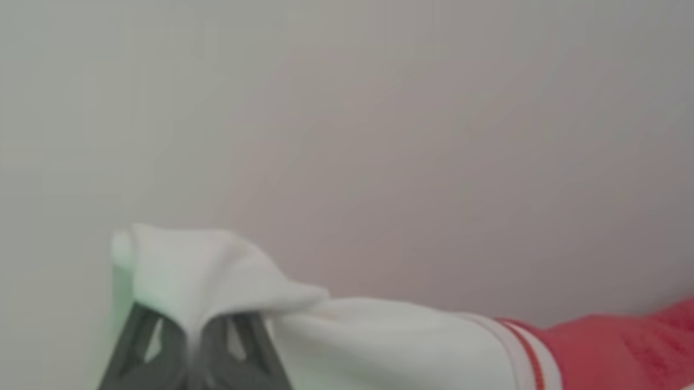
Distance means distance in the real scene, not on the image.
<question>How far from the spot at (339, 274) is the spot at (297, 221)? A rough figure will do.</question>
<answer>3 centimetres</answer>
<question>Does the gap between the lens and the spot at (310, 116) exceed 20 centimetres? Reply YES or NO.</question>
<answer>YES</answer>
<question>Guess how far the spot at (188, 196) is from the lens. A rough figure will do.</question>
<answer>26 centimetres</answer>
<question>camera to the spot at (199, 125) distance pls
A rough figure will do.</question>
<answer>27 centimetres</answer>
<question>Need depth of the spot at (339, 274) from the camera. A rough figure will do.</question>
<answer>30 centimetres</answer>
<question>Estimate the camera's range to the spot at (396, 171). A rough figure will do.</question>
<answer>31 centimetres</answer>
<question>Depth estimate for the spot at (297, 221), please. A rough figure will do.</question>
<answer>28 centimetres</answer>
